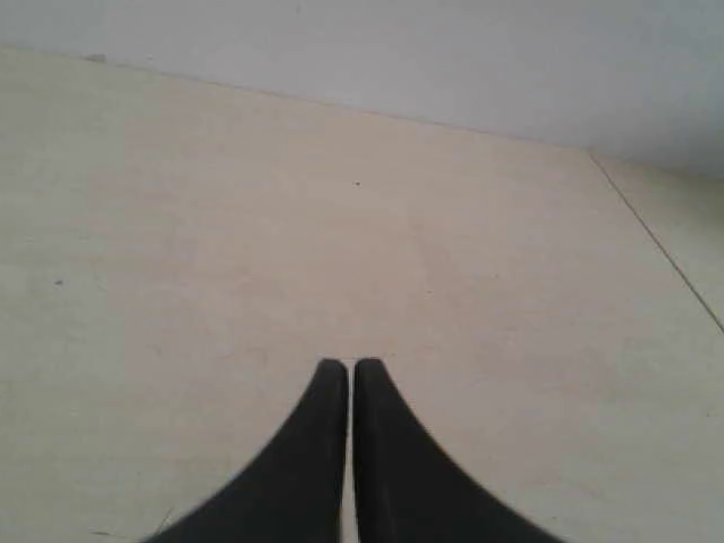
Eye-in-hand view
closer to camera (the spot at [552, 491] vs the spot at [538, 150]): The spot at [552, 491]
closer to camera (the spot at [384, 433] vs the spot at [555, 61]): The spot at [384, 433]
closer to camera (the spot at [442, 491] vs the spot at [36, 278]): The spot at [442, 491]
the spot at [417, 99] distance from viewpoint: 65.4 centimetres
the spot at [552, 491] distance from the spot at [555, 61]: 48.5 centimetres
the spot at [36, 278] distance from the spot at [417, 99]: 45.4 centimetres
